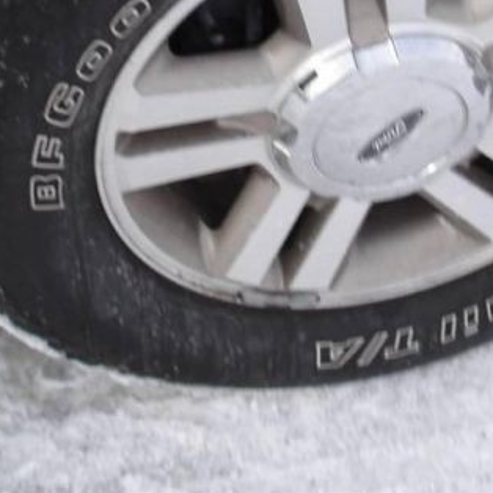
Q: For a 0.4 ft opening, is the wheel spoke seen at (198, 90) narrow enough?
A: Yes.
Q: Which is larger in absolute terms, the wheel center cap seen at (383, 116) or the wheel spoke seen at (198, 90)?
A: The wheel center cap.
